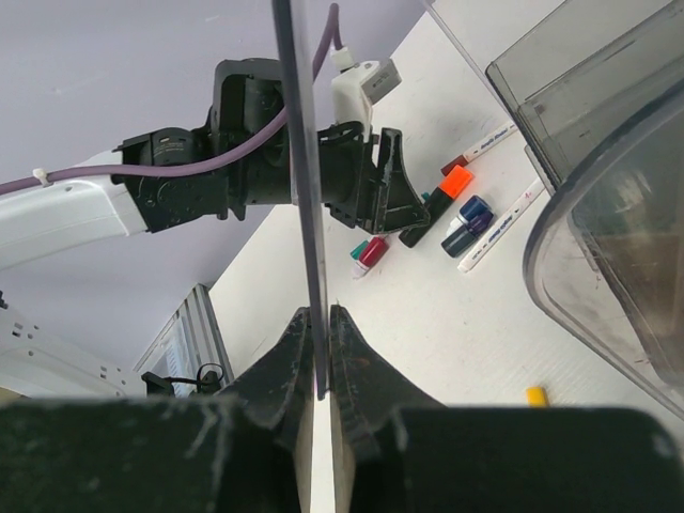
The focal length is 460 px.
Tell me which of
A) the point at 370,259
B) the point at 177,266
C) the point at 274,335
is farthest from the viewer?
the point at 177,266

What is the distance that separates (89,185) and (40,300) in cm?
55.6

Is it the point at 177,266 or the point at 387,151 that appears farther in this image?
the point at 177,266

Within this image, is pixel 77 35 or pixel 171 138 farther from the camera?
pixel 77 35

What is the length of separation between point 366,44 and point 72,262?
601 mm

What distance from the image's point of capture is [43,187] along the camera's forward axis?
1.158 ft

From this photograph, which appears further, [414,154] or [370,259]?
[414,154]

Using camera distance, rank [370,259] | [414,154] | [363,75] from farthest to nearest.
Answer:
[414,154], [370,259], [363,75]

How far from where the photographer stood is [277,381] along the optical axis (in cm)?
8.4

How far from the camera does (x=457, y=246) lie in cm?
47.9

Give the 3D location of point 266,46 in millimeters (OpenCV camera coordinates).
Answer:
(-111, -309, 676)

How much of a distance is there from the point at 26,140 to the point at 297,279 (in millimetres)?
426

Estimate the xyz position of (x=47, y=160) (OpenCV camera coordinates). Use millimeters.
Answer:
(-426, -138, 651)

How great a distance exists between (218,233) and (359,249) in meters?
0.354

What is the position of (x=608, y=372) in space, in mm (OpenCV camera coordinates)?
(200, 87, 350)

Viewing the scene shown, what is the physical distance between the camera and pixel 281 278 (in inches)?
27.11

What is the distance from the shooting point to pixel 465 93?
1.888 feet

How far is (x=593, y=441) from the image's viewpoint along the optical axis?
32 mm

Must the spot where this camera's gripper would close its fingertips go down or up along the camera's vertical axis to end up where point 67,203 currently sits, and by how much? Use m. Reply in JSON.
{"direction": "up", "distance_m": 0.060}

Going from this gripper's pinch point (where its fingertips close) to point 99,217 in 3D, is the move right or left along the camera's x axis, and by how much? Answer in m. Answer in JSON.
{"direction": "left", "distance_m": 0.187}

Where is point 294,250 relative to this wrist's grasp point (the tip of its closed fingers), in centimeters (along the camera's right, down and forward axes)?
(-6.6, -2.8, 54.5)

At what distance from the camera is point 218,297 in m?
0.793

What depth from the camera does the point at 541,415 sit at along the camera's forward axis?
0.108ft

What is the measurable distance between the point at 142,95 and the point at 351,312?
1.412ft

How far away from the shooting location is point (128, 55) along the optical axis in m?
0.618

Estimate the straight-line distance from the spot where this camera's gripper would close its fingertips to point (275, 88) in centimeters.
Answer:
25.3

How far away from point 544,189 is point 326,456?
35.5 centimetres
